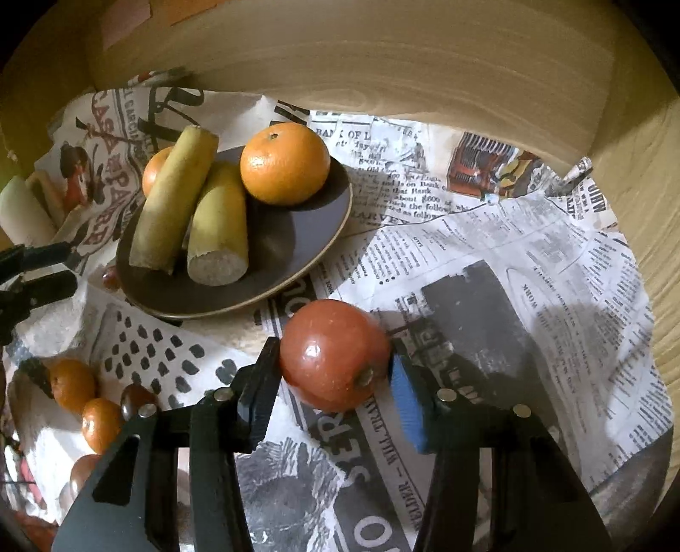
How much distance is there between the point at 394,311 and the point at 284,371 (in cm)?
7.0

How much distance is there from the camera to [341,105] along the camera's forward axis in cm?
24.4

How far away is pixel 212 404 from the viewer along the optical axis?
7.0 cm

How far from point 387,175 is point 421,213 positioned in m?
0.063

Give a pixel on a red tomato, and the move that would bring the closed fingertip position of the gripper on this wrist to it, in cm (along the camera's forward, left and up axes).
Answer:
(334, 354), offset (-3.7, 0.1, 1.0)

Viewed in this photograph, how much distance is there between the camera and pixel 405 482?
0.284ft

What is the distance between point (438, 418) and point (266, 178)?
0.530 feet

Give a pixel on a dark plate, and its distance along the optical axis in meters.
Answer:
(297, 251), 0.155 meters

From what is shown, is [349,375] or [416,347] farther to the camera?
[416,347]

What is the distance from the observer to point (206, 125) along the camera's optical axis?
0.758ft

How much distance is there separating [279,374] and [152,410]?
0.054 m

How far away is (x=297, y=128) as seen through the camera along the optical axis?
161 mm

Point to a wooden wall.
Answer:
(382, 55)

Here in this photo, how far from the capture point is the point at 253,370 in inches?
3.54

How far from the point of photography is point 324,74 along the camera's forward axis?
0.713ft

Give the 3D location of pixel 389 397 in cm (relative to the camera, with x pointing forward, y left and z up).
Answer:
(11.6, -2.7, -5.6)

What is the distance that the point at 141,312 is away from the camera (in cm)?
15.0

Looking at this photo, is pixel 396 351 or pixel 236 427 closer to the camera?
pixel 236 427

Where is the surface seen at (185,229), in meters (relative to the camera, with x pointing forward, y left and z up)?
(0.152, 0.097, 0.034)

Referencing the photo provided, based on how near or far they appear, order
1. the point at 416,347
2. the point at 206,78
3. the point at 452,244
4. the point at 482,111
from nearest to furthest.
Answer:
the point at 416,347
the point at 452,244
the point at 482,111
the point at 206,78
